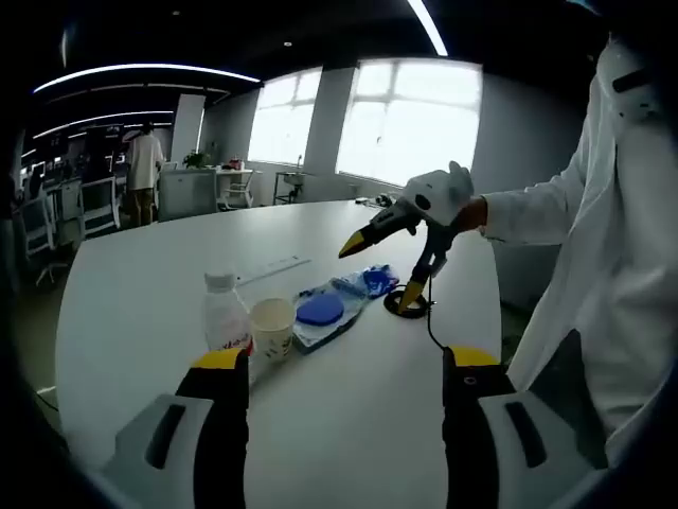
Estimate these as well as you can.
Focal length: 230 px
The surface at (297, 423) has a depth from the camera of 0.212 m.
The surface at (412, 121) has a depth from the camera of 2.245 m.
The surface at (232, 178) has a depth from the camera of 3.165 m.
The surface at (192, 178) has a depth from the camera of 1.215 m.
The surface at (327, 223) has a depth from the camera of 1.056 m.
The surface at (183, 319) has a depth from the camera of 0.318 m.
